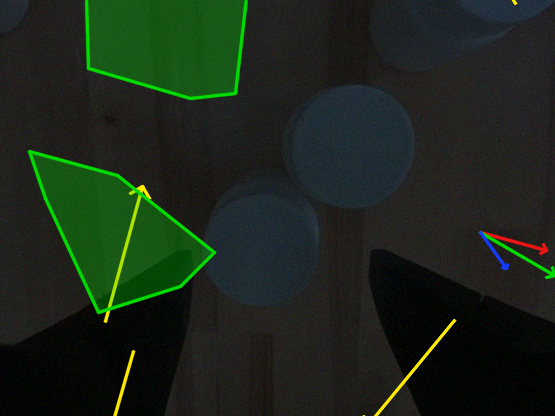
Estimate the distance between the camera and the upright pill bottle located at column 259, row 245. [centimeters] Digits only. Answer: 11.2
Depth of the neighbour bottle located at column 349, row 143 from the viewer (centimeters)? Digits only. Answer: 10.7
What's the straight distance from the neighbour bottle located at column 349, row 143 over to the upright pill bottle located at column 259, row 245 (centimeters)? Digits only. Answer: 3.9
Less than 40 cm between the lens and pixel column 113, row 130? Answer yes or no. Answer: Yes
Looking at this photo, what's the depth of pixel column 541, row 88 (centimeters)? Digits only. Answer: 17.5
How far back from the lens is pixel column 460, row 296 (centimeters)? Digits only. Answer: 7.7
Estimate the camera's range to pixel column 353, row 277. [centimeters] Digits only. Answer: 19.1
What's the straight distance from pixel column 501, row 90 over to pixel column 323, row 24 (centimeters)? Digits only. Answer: 8.6
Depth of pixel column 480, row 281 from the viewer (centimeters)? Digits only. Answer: 19.2
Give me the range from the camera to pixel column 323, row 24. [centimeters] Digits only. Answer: 16.9
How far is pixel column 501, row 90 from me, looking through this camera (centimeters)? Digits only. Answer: 17.5
